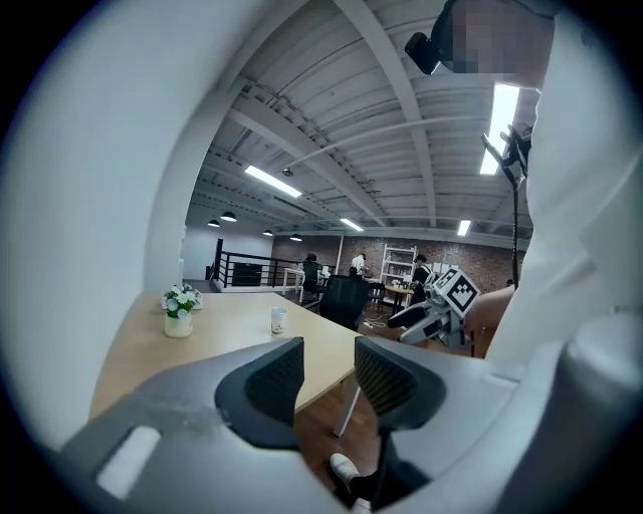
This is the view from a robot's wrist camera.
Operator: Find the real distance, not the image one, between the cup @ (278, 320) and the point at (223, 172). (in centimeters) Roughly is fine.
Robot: around 376 centimeters
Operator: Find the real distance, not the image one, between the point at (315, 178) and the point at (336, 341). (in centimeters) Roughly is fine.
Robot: around 329 centimeters
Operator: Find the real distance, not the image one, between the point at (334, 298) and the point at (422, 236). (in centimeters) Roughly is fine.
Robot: around 420 centimeters
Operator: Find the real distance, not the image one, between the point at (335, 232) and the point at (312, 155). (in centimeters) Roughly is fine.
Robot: around 341 centimeters
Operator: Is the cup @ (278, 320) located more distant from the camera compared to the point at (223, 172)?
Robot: no
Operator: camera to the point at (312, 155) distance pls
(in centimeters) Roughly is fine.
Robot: around 190 centimeters
